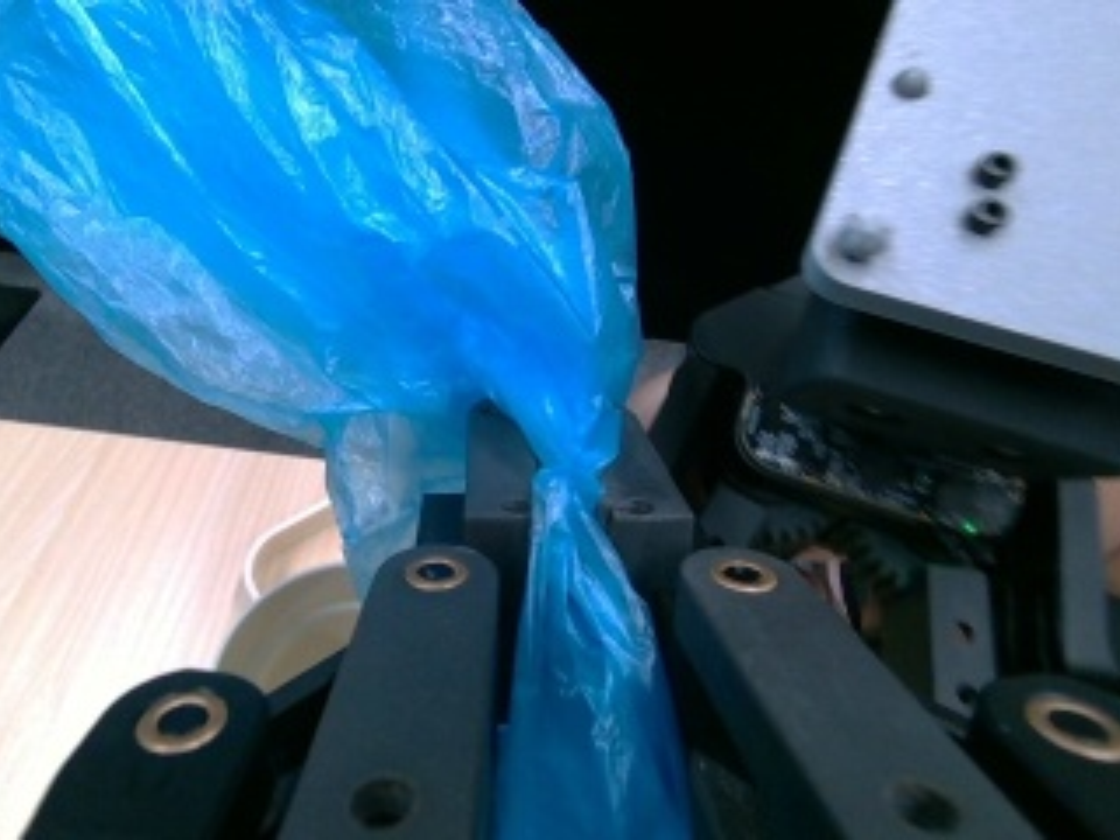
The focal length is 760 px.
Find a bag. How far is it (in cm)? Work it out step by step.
Pixel: (267, 211)
Opposite edges: (269, 424), (607, 109)
Size in pixels = sqrt((607 - 269)**2 + (424 - 109)**2) = 462 px
Real size ~ 6.9 cm
Depth = focal length * real size / size in pixels = 760 * 6.9 / 462 = 11.4 cm
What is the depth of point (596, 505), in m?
0.088
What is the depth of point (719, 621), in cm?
6.9
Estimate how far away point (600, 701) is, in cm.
7.7
